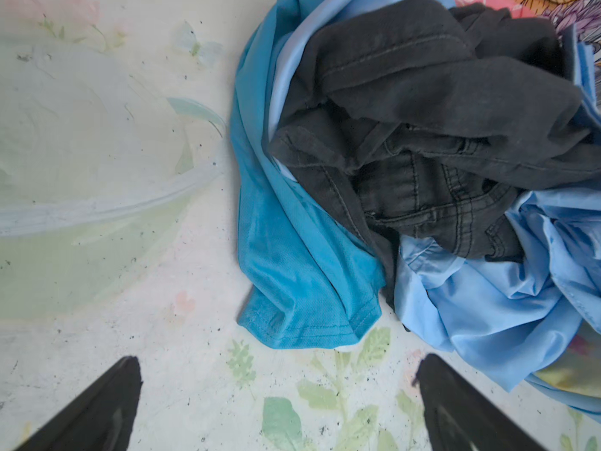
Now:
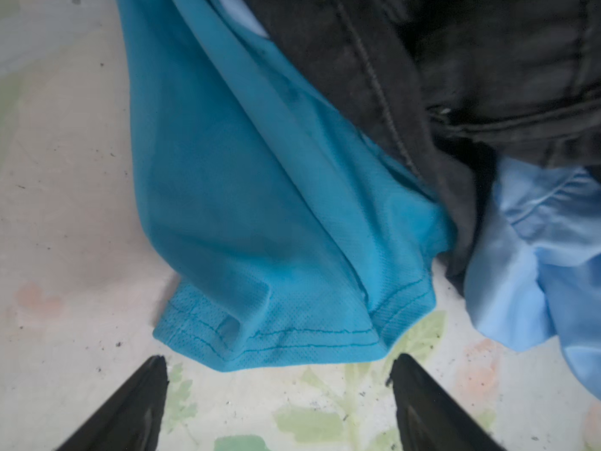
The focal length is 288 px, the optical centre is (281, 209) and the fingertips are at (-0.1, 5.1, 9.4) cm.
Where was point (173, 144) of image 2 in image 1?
[256, 224]
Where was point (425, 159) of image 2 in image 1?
[365, 233]
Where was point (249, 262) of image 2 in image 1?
[286, 286]
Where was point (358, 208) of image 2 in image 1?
[338, 259]
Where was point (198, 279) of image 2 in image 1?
[264, 289]
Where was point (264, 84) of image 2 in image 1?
[296, 201]
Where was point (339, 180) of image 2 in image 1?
[328, 245]
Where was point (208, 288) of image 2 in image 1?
[269, 294]
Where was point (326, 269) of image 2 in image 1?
[324, 291]
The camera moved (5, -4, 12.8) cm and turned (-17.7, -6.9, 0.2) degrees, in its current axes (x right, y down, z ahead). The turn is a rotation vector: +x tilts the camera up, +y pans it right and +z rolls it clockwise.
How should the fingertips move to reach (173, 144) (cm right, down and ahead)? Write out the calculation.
Same point in image 1: (256, 224)
Lens distortion: small
With the camera's turn undone = (256, 224) rotated by (17.7, 6.9, -0.2) degrees = (291, 133)
Shift in x = 291 - 173 = 118 px
Pixels from centre = 291 - 281 = 10 px
Depth = (focal length · move right - pixels from centre · move ahead) / shift = (288 · 5 - 10 · 12.8) / 118 = (1440 - 128) / 118 = 1312 / 118 = 11.1 cm
Right of the camera = (x - centre x) · depth / focal length = (173 - 281) · 11.1 / 288 = -4.2 cm
Down from the camera = (y - centre y) · depth / focal length = (144 - 209) · 11.1 / 288 = -2.5 cm
Offset = (right, down, depth) - fingertips = (-4.2, -2.5, 11.1) - (-0.1, 5.1, 9.4) = (-4.1, -7.6, 1.7) cm
Between the fingers? no
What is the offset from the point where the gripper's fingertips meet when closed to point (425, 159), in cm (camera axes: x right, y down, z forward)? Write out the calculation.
Same point in image 1: (365, 233)
Lens distortion: small, but non-square pixels can throw off triangulation
Depth by eye ≈ 10.7 cm
Right of the camera = (x - centre x) · depth / focal length = (425 - 281) · 10.7 / 288 = 5.3 cm
Down from the camera = (y - centre y) · depth / focal length = (159 - 209) · 10.7 / 288 = -1.9 cm
Offset = (right, down, depth) - fingertips = (5.3, -1.9, 10.7) - (-0.1, 5.1, 9.4) = (5.4, -7.0, 1.3) cm
Between the fingers? no
